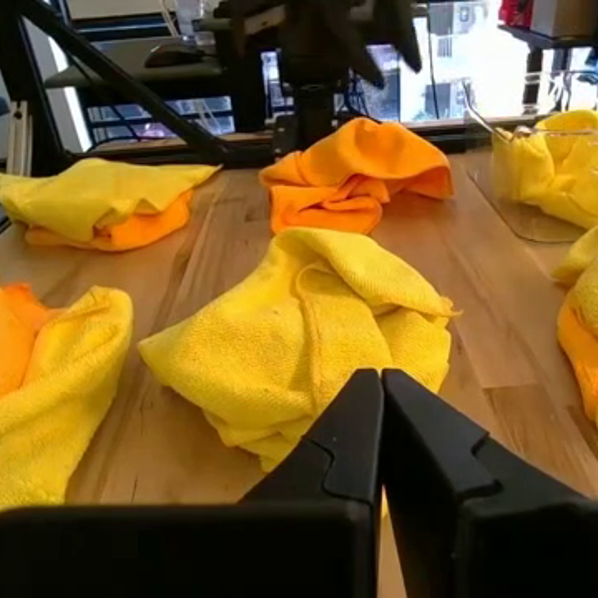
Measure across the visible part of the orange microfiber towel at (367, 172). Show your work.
Real size ≈ 18.6 cm
Edges: (271, 214), (431, 146)
Apparent size = √((431 − 271)² + (214 − 146)²) = 174 px
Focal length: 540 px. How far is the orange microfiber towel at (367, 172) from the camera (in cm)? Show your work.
Distance from the camera = focal length × real size ÷ apparent size = 540 × 18.6 ÷ 174 = 57.7 cm
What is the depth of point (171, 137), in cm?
78.9
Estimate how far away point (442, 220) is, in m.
0.555
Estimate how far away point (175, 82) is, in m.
1.081
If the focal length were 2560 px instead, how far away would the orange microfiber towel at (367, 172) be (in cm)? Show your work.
Distance from the camera = focal length × real size ÷ apparent size = 2560 × 18.6 ÷ 174 = 273.7 cm
